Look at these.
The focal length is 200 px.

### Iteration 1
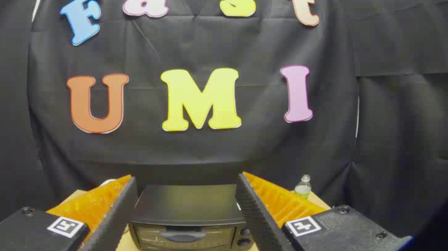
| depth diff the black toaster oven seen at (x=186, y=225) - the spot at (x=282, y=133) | -488 mm |

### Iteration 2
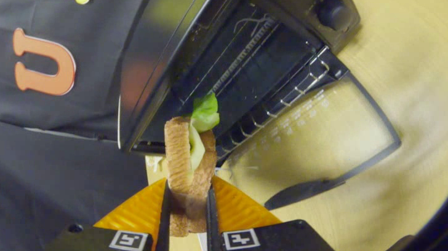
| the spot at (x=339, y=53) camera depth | 208 mm |

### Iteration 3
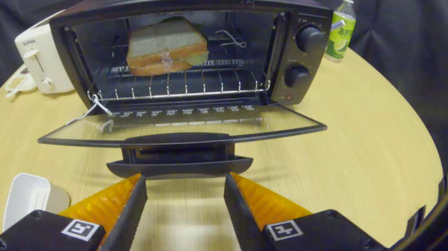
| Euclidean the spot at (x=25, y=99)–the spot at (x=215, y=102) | 406 mm |
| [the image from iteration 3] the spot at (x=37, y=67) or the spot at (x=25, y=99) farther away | The spot at (x=25, y=99) |
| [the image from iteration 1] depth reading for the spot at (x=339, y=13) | 920 mm |
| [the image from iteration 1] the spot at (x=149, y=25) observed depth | 752 mm |
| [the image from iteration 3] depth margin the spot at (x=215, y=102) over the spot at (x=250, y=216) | 174 mm |
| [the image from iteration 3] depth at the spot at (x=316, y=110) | 304 mm |
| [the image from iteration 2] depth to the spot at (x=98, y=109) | 681 mm |
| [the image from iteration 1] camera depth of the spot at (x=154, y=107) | 802 mm |
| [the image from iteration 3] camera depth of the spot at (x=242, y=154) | 242 mm |
